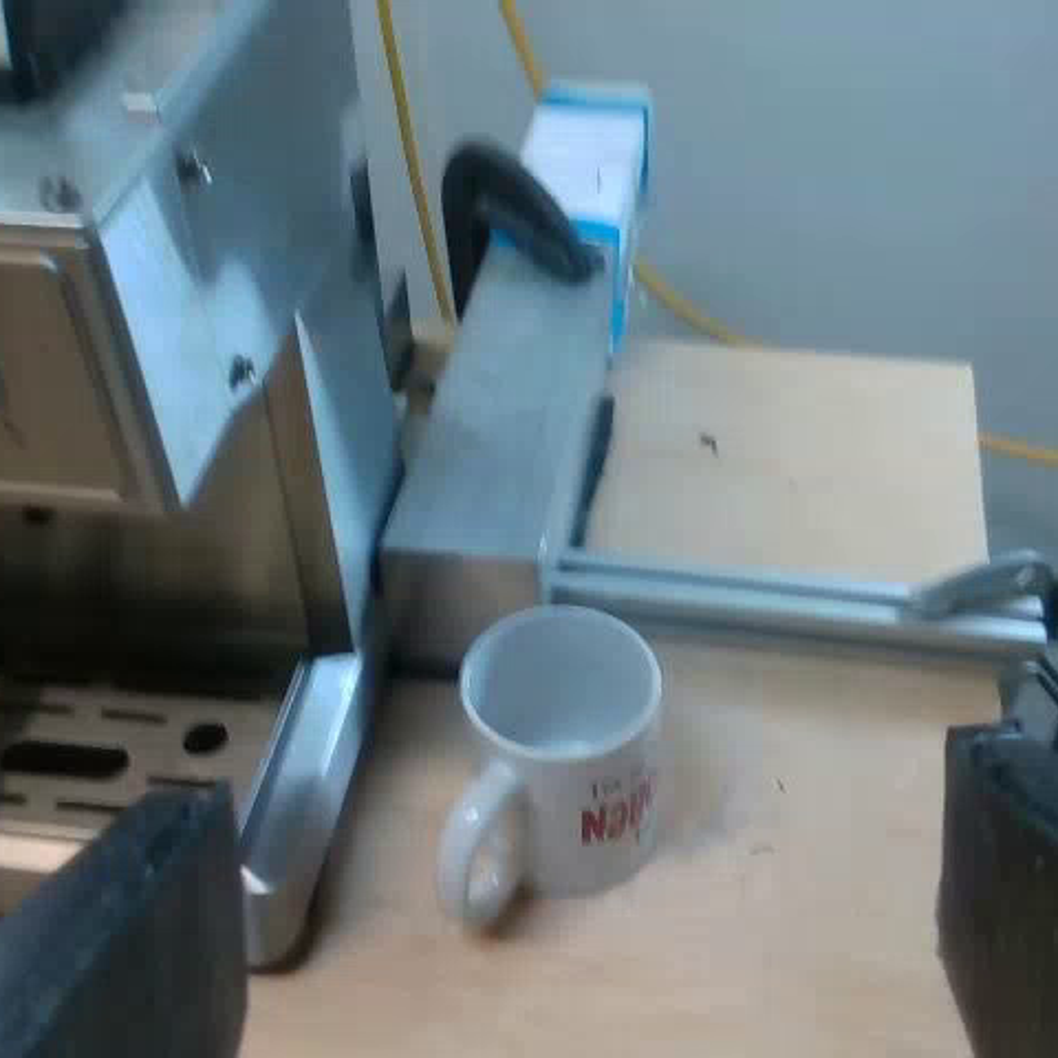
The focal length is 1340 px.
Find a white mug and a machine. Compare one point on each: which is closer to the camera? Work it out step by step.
White mug: at (560, 682), depth ≈ 58.9 cm
Machine: at (115, 419), depth ≈ 39.8 cm
Depths: 39.8 < 58.9
Closer to the camera: machine
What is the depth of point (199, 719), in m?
0.583
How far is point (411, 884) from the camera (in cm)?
58.8
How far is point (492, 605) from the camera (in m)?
0.642
